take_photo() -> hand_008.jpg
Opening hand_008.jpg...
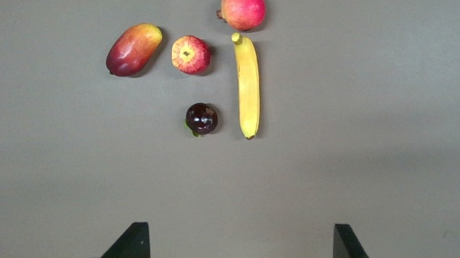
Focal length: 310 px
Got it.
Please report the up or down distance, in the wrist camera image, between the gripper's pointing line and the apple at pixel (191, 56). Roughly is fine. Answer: 144 mm up
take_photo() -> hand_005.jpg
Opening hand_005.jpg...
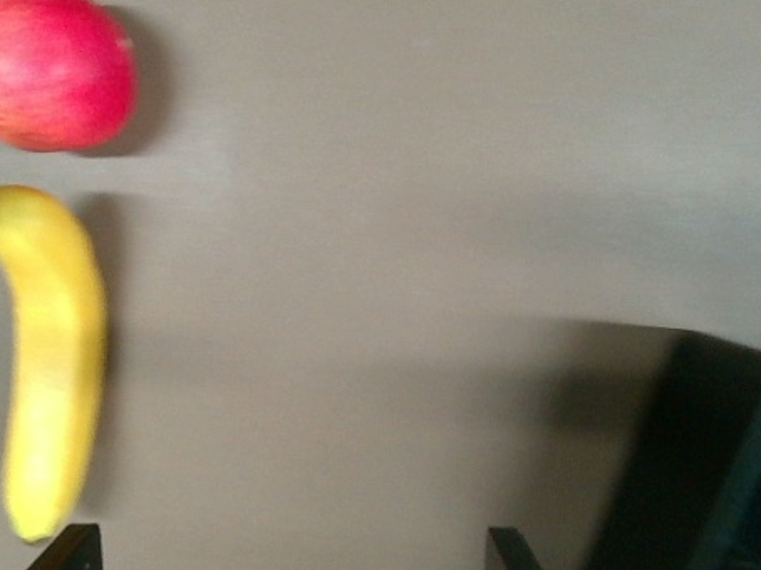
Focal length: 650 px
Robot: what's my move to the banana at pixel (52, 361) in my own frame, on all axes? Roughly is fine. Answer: 131 mm to the left, then 25 mm up, then 163 mm forward
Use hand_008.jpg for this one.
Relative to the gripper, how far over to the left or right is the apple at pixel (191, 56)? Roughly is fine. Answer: 112 mm to the left
